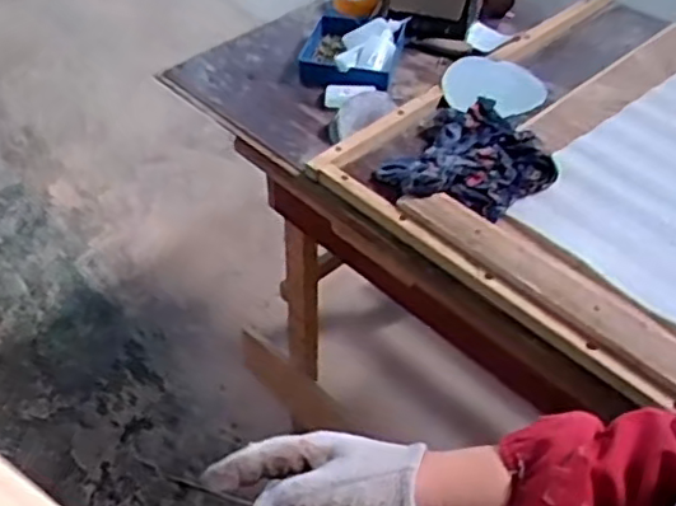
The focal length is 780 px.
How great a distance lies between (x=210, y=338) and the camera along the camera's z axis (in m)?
1.737

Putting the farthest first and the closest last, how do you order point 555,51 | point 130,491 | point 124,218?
1. point 124,218
2. point 130,491
3. point 555,51

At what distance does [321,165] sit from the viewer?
1007 millimetres

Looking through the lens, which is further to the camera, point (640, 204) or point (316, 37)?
point (316, 37)

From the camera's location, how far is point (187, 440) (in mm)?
1601

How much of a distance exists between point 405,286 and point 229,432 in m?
0.776

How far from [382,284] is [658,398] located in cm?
38.8

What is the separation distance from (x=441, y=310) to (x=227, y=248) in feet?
3.341

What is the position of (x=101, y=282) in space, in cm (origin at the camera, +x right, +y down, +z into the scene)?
(-57.6, 7.3, 187.8)

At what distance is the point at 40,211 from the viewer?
2.049 metres

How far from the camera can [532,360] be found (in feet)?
2.868

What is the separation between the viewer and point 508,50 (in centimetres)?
117.9

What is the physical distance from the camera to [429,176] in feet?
3.072

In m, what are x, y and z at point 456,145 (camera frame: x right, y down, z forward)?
(0.152, -0.138, 1.004)

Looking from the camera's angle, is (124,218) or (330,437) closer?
(330,437)

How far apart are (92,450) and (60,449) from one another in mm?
64

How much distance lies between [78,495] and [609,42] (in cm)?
126.7

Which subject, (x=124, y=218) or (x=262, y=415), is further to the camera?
(x=124, y=218)

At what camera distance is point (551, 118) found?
106.1cm

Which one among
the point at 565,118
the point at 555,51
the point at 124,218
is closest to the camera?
the point at 565,118

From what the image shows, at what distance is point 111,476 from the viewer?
155.6 cm

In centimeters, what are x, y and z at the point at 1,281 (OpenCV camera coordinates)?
(-82.8, 7.1, 189.4)

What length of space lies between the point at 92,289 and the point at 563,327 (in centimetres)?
133.7
